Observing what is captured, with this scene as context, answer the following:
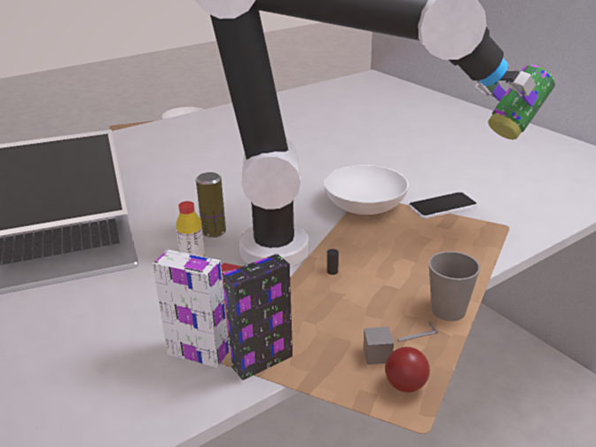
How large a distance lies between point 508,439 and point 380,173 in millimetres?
873

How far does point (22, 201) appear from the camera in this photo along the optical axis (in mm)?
1346

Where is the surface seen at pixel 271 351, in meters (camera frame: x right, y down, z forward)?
(-0.041, 0.200, 0.963)

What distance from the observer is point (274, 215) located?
1.183m

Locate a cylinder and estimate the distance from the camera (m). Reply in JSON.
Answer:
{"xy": [333, 262], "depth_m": 1.178}

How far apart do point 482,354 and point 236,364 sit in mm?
1314

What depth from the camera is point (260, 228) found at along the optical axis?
120.5 centimetres

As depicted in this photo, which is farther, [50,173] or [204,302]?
[50,173]

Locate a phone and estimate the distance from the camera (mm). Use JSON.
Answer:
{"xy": [443, 205], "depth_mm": 1409}

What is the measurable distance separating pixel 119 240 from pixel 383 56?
139.3 centimetres

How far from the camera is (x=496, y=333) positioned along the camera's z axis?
6.995 feet

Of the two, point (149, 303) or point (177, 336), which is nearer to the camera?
point (177, 336)

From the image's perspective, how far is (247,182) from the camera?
1.125 metres

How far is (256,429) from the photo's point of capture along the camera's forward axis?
70.58 inches

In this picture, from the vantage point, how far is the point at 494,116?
1119mm

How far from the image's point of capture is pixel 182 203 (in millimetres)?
1194

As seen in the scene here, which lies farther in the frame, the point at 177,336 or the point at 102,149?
the point at 102,149

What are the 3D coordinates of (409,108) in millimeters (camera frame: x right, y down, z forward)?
(361, -373, 1996)

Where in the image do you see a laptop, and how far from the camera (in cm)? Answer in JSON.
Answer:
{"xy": [43, 213], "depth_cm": 135.5}

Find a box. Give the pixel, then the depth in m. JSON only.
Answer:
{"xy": [259, 315], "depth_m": 0.915}

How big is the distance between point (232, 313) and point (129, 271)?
15.71 inches
